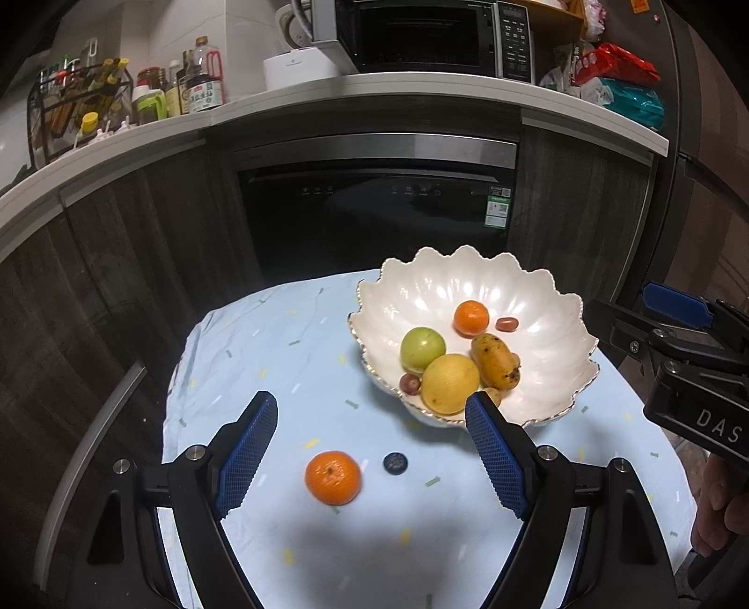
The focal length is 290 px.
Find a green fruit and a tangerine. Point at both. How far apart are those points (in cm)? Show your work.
Green fruit: pixel (422, 345), depth ≈ 28.2 cm
Tangerine: pixel (334, 474), depth ≈ 19.9 cm
Offset in the image plane ≈ 12.3 cm
Depth offset = 28.2 − 19.9 = 8.3 cm
Total distance = √(offset in the image plane² + depth offset²) = √(12.3² + 8.3²) = 14.8 cm
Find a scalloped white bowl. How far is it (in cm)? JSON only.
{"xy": [422, 290], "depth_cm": 38.2}
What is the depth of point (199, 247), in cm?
54.0
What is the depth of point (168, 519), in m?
0.17
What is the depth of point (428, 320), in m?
0.37
